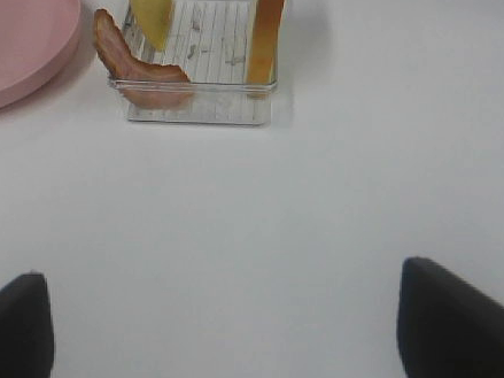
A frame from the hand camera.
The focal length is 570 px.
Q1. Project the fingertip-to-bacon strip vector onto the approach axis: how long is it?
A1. 34.2 centimeters

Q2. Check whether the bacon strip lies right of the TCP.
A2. no

